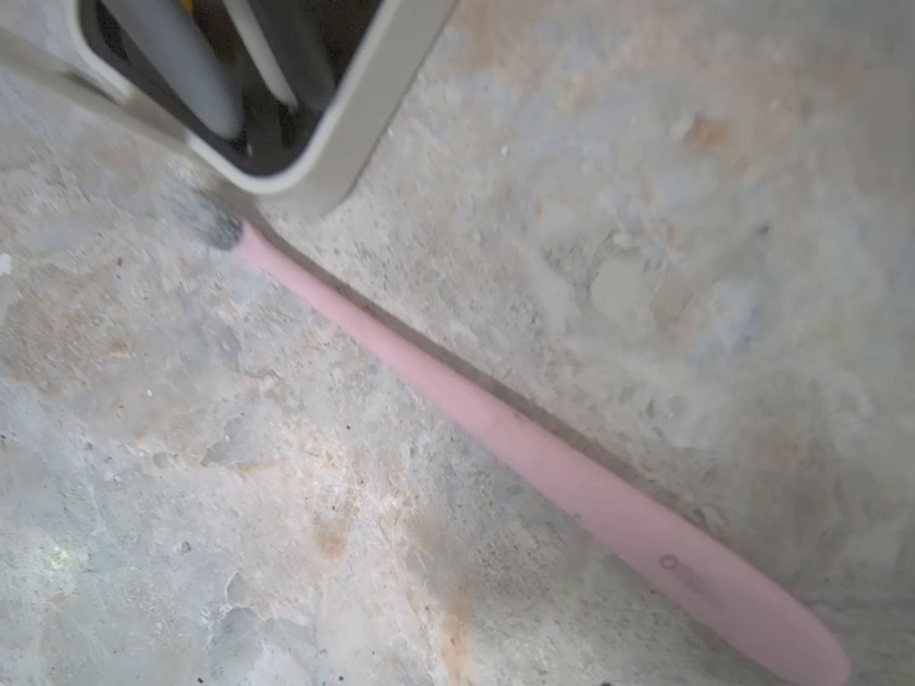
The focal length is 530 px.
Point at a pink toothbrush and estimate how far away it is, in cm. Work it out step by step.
Position in the image: (503, 423)
Endpoints: (238, 238), (846, 682)
Size in pixels = √((846 - 238)² + (682 - 238)²) = 753 px
Real size ≈ 17.5 cm
Depth = focal length · real size / size in pixels = 530 · 17.5 / 753 = 12.3 cm
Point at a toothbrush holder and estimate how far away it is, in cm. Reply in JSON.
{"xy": [408, 42], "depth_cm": 11.9}
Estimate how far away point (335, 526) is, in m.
0.15
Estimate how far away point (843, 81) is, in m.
0.10
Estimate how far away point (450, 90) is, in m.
0.12
